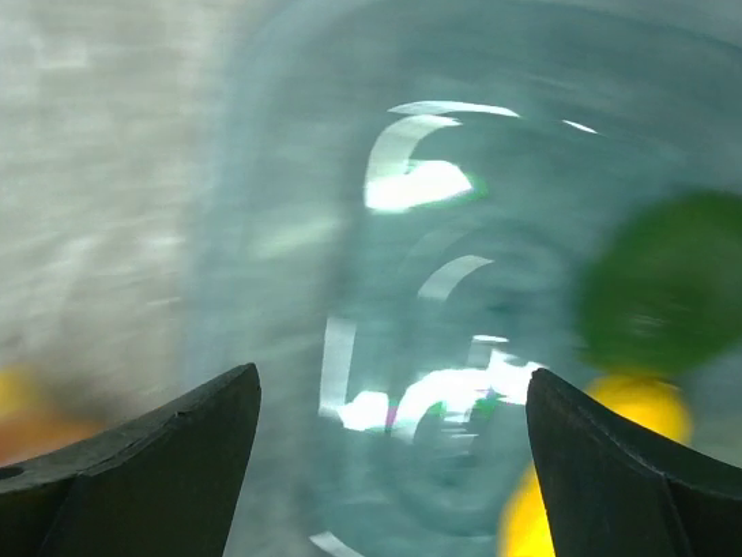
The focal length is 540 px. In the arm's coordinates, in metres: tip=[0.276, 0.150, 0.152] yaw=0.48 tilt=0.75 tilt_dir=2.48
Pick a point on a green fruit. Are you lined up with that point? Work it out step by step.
Green fruit: pixel (689, 278)
Spot straight below the gripper: (498, 300)
Offset right in the image ≈ 0.081 m
Offset up in the image ≈ 0.023 m
Image right, in the arm's axes = (cos(yaw), sin(yaw)) = (cos(0.48), sin(0.48)) = (0.887, 0.462)
Image up, in the arm's axes = (-sin(yaw), cos(yaw)) = (-0.462, 0.887)
Move = offset right * image right + offset up * image up = 0.081 * (0.887, 0.462) + 0.023 * (-0.462, 0.887) = (0.061, 0.058) m
Goal = tip + move = (0.276, 0.150) + (0.061, 0.058) = (0.337, 0.208) m
Distance to move = sqrt(0.061^2 + 0.058^2) = 0.084 m
Lined up (within 0.02 m)? 0.084 >= 0.02, so no
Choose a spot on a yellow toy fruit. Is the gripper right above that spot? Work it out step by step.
Yellow toy fruit: pixel (647, 401)
Spot straight below the gripper: (498, 300)
Offset right in the image ≈ 0.072 m
Offset up in the image ≈ -0.032 m
Image right, in the arm's axes = (cos(yaw), sin(yaw)) = (cos(0.48), sin(0.48)) = (0.887, 0.462)
Image up, in the arm's axes = (-sin(yaw), cos(yaw)) = (-0.462, 0.887)
Move = offset right * image right + offset up * image up = 0.072 * (0.887, 0.462) + (-0.032) * (-0.462, 0.887) = (0.079, 0.005) m
Goal = tip + move = (0.276, 0.150) + (0.079, 0.005) = (0.355, 0.155) m
Distance to move = sqrt(0.079^2 + 0.005^2) = 0.079 m
Lined up (within 0.02 m)? 0.079 >= 0.02, so no
